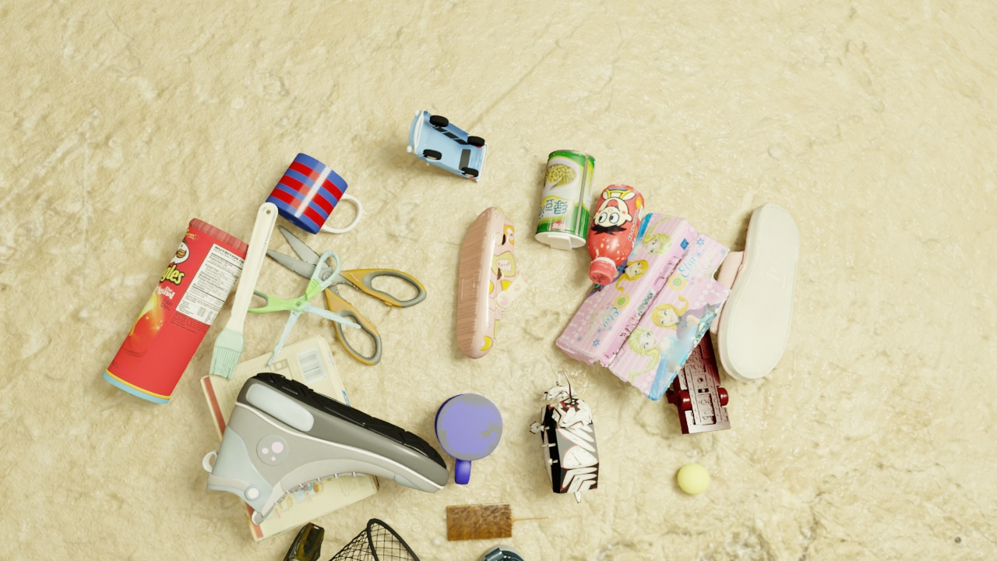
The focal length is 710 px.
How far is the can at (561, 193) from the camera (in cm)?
95.7
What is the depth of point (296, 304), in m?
0.881
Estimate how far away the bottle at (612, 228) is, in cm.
94.2
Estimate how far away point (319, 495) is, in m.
0.850
